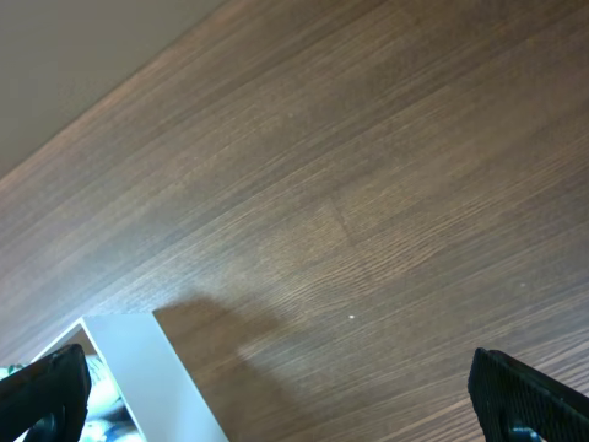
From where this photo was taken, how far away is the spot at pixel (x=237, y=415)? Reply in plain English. The z-distance from the camera to the spot at pixel (x=237, y=415) is 40.4 cm.
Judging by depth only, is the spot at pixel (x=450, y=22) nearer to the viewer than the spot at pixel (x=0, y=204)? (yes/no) yes
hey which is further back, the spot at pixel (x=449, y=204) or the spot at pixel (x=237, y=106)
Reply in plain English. Of the spot at pixel (x=449, y=204) and the spot at pixel (x=237, y=106), the camera is farther from the spot at pixel (x=237, y=106).
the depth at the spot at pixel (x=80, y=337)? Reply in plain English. The spot at pixel (x=80, y=337) has a depth from the camera of 39.3 cm.
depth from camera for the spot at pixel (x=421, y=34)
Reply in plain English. The distance from the camera to the spot at pixel (x=421, y=34) is 41.3 cm.
